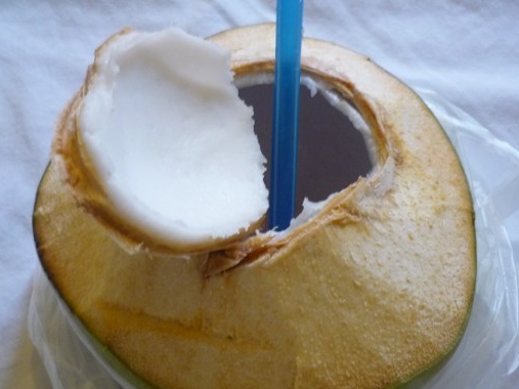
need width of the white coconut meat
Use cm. 7.7 centimeters
